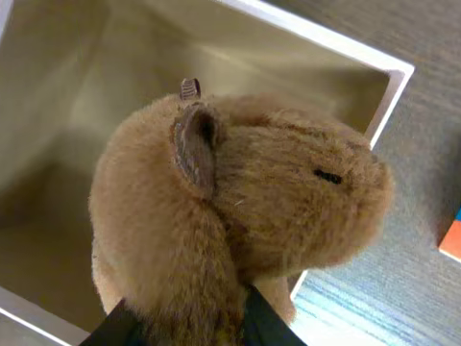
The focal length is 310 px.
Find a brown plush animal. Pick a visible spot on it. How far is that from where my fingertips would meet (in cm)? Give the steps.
Where the fingertips would meet: at (195, 286), depth ≈ 9.5 cm
Brown plush animal: at (242, 187), depth ≈ 7.2 cm
Forward = object depth - fingertip depth = 7.2 - 9.5 = -2.3 cm
Right of the fingertips ≈ 1.1 cm
Down from the fingertips ≈ -3.1 cm
Distance = sqrt(forward^2 + right^2 + down^2) = sqrt((-2.3)^2 + 1.1^2 + (-3.1)^2) = 4.0 cm
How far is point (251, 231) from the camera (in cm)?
7.3
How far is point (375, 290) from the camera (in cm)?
23.4
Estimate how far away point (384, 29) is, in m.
0.219
